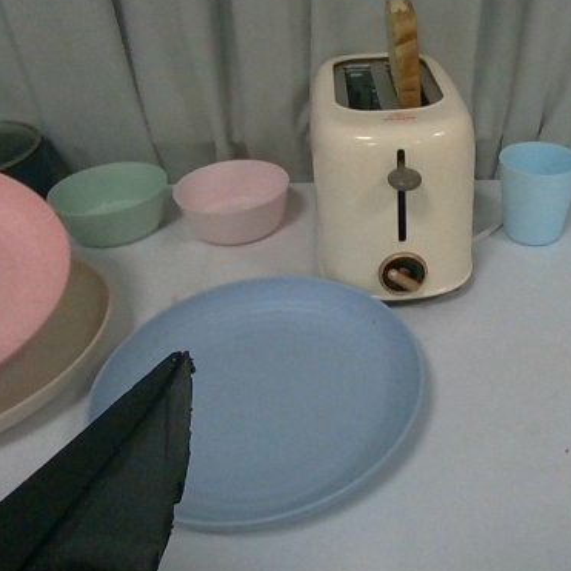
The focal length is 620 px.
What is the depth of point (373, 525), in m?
0.353
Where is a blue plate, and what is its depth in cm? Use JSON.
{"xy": [308, 379], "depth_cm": 45.0}
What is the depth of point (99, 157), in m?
0.696
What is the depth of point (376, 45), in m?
0.622
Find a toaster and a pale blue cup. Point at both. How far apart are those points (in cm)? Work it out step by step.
Toaster: pixel (393, 168), depth ≈ 45.4 cm
Pale blue cup: pixel (554, 168), depth ≈ 60.6 cm
Offset across the image ≈ 16.6 cm
Depth offset = 60.6 - 45.4 = 15.2 cm
Total distance = sqrt(offset across the image^2 + depth offset^2) = sqrt(16.6^2 + 15.2^2) = 22.5 cm
